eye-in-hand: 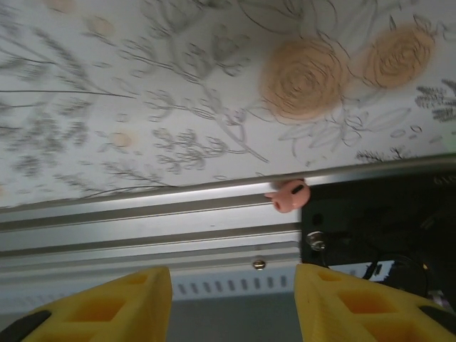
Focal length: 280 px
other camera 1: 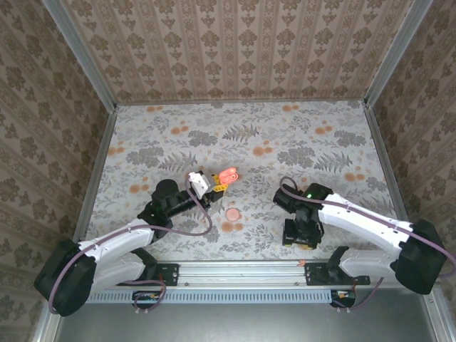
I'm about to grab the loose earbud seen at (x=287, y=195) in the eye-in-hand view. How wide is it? 0.6 inches
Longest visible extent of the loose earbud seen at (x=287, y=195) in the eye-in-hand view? 0.9 inches
